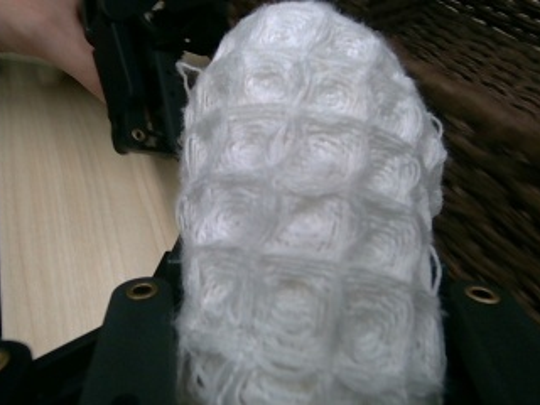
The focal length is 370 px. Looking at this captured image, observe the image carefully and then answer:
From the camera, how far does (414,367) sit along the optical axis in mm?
62

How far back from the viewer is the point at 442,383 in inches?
2.53

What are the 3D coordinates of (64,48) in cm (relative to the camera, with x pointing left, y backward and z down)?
(10.5, -18.1, -7.9)

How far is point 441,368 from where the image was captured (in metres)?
0.065

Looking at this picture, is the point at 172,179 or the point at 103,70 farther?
the point at 172,179

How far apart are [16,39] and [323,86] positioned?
7.84 inches

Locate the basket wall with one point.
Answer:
(537, 169)

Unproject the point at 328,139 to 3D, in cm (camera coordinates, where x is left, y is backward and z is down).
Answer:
(-1.1, -6.9, -1.2)

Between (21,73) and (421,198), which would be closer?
(421,198)

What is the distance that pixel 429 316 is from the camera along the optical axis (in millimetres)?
66

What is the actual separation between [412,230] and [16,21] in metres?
0.216

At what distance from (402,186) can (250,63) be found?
0.038 meters

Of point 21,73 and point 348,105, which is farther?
point 21,73

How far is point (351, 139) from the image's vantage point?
0.069m

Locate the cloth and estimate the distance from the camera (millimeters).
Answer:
(309,184), 66 millimeters

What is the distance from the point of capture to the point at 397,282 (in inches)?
2.52

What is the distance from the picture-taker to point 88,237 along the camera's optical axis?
0.196m

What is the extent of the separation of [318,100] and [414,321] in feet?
0.142

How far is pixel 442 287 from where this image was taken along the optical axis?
77 mm
